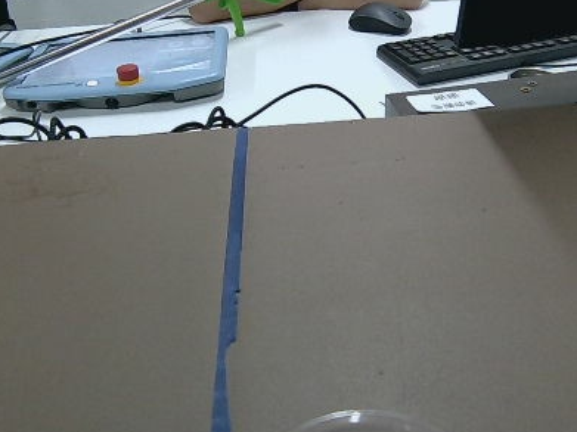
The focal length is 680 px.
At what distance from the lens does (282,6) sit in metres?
1.229

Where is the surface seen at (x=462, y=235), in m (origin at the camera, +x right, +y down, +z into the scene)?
(0.115, 0.013, 0.451)

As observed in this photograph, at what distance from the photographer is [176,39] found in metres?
1.036

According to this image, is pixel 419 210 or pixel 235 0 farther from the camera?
pixel 235 0

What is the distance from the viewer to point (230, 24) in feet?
3.887

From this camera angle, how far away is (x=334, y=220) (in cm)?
47.5

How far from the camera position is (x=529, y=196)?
485 mm

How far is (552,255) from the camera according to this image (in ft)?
1.401

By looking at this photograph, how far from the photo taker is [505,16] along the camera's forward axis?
0.626 metres

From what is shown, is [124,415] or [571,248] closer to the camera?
[124,415]

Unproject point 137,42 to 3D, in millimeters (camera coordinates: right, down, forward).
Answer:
(-230, -266, 1032)

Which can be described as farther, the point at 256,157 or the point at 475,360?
the point at 256,157

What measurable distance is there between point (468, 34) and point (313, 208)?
263mm

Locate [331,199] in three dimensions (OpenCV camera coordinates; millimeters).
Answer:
(31, -12, 497)

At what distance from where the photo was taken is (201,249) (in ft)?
1.499

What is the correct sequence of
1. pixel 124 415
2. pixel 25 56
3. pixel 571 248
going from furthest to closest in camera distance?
pixel 25 56, pixel 571 248, pixel 124 415

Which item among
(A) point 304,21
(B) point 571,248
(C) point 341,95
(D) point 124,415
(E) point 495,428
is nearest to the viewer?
(E) point 495,428

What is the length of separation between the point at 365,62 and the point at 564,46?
0.938 ft

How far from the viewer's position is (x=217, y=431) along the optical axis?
333mm

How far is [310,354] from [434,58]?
675 millimetres

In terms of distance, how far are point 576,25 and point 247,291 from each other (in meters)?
0.462

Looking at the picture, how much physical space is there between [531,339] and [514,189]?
0.155 m

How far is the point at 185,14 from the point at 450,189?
854 millimetres
